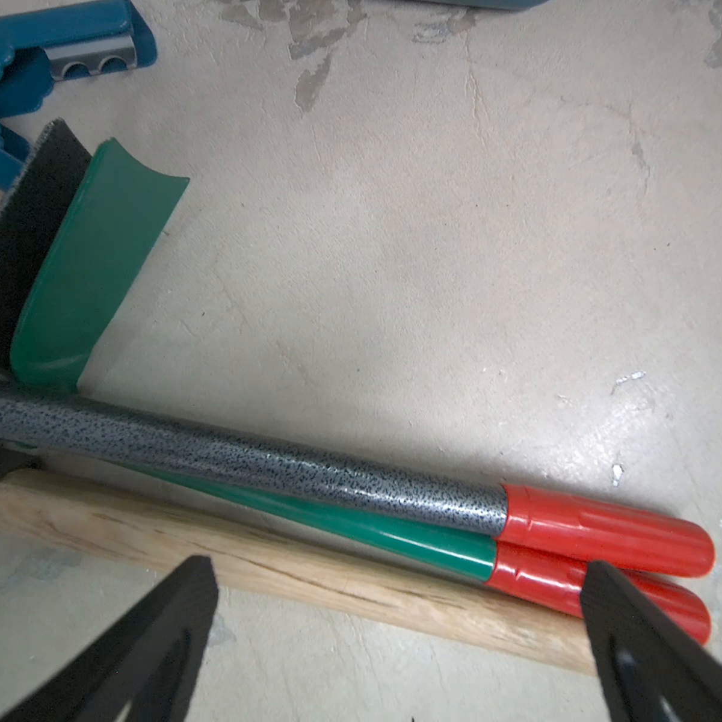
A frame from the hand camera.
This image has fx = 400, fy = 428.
<question>How far must the jaws travel forward to reach the level of the pale wooden handle @ (55,509)?</question>
<answer>~2.8 inches</answer>
<question>Is it a move to the right to line the TCP up with the pale wooden handle @ (55,509)?</question>
<answer>No</answer>
